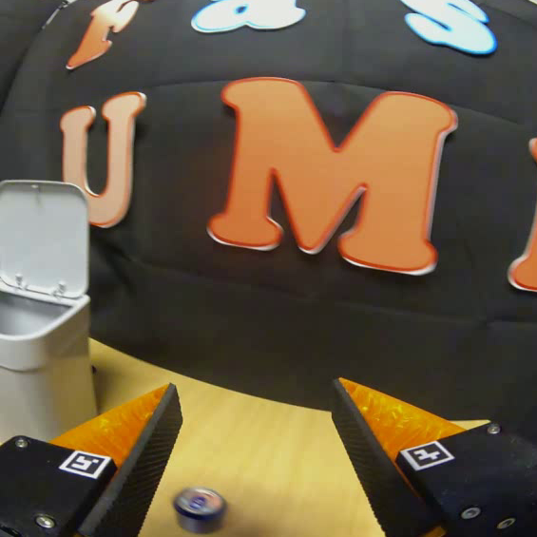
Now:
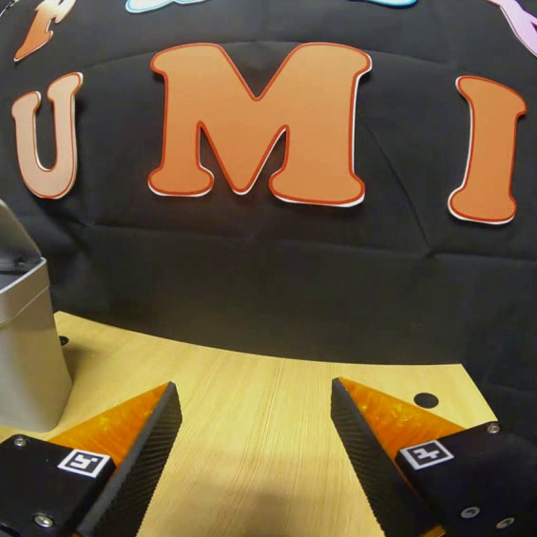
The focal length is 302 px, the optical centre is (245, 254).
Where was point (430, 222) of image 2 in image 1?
[489, 291]
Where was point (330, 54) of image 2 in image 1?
[415, 107]
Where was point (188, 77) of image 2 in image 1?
[263, 116]
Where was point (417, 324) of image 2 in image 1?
[458, 387]
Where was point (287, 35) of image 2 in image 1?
[369, 79]
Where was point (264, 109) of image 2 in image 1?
[343, 163]
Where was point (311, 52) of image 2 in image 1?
[396, 103]
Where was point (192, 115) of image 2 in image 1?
[265, 160]
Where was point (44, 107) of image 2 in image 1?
[97, 126]
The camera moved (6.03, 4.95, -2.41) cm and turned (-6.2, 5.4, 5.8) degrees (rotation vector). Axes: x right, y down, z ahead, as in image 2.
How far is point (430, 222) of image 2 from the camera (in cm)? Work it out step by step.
Match in image 1: (489, 291)
Lens distortion: too large to triangulate
Depth by eye ≈ 46.2 cm
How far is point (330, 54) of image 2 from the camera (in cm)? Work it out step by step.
Match in image 1: (415, 107)
Lens distortion: too large to triangulate
Depth by eye ≈ 38.0 cm
